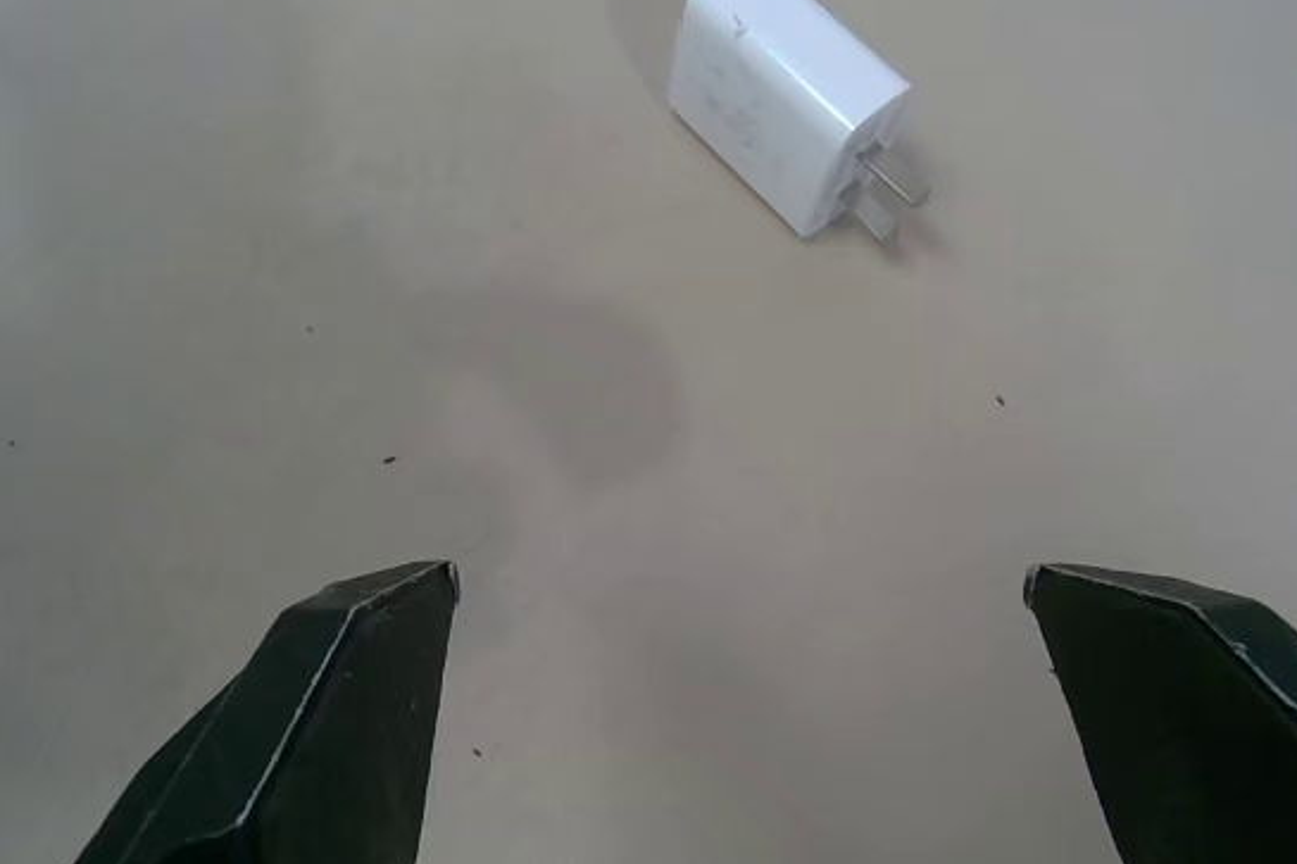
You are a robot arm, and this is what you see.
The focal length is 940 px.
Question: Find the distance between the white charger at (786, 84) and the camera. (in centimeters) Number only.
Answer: 19.1

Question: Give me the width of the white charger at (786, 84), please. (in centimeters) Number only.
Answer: 3.8

